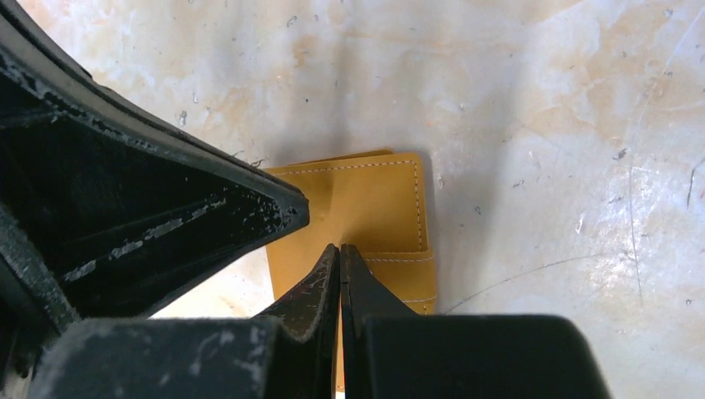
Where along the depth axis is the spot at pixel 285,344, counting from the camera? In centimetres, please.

The depth is 3.8 centimetres.

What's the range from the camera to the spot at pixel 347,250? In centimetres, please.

I'd say 13.4 centimetres.

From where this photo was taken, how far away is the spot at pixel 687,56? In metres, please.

The depth is 0.110 metres.

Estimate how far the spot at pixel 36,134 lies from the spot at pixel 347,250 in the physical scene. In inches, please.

My estimate is 3.7 inches.

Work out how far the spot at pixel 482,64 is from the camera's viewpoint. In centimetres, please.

13.5 centimetres from the camera.

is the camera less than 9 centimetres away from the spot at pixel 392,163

Nope.

